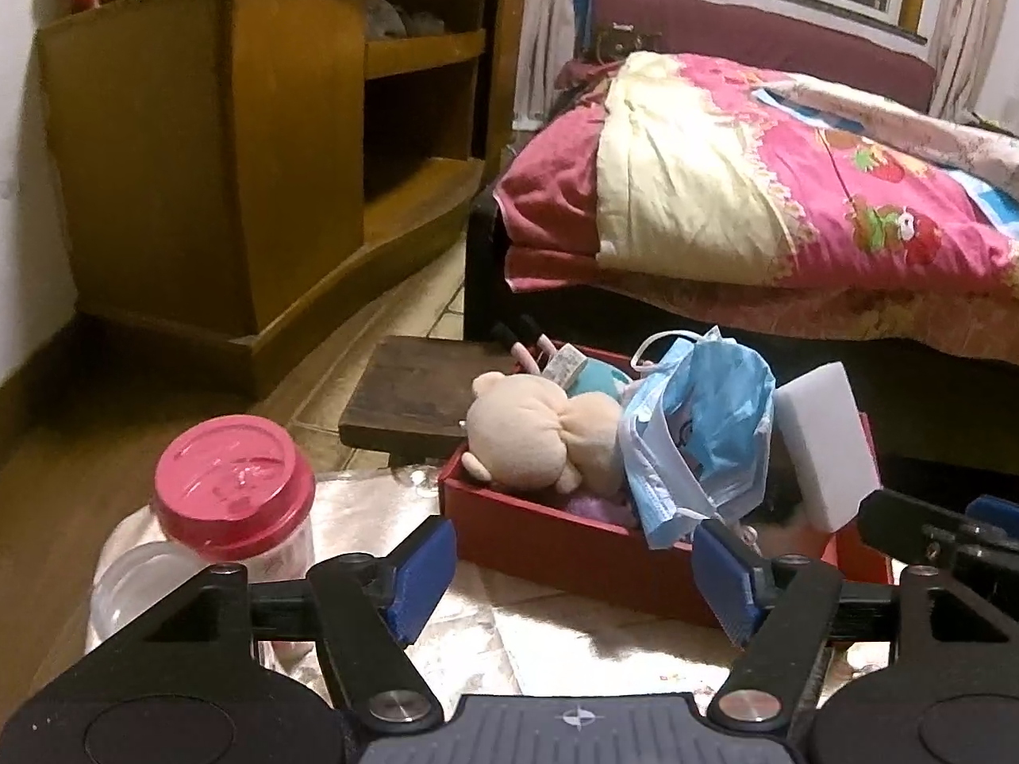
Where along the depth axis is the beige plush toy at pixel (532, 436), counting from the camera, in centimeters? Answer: 34.4 centimeters.
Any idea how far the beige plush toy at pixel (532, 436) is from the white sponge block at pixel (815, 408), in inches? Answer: 6.8 inches.
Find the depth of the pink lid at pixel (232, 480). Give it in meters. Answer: 0.228 meters.
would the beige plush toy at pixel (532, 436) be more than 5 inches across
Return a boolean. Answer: False
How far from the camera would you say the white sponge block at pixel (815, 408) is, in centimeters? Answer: 34.4 centimeters.
